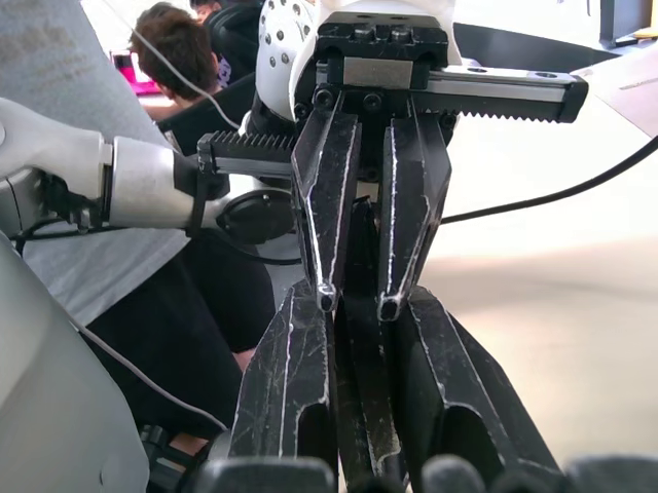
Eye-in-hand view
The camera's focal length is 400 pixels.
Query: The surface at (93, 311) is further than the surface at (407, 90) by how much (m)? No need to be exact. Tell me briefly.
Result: The surface at (93, 311) is 0.45 m farther back.
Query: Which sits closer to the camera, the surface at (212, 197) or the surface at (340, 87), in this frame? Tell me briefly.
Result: That would be the surface at (340, 87).
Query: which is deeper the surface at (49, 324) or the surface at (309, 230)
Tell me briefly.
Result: I think the surface at (49, 324).
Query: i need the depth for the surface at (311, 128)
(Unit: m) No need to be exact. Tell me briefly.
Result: Close to 0.10 m.
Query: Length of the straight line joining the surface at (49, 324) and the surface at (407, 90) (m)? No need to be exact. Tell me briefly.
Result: Approximately 0.24 m.
